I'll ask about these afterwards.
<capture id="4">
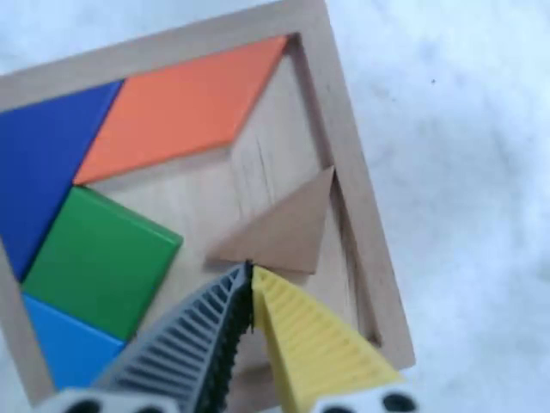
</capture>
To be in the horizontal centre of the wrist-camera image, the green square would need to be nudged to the right.
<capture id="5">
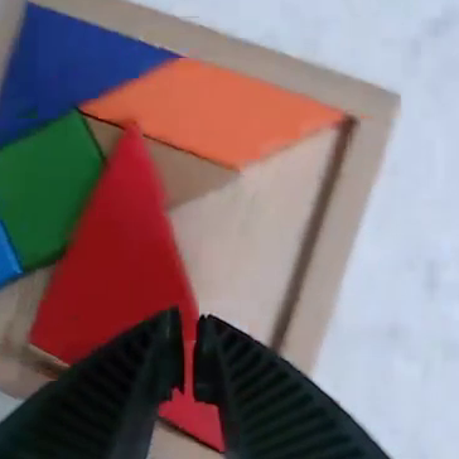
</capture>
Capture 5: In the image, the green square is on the left.
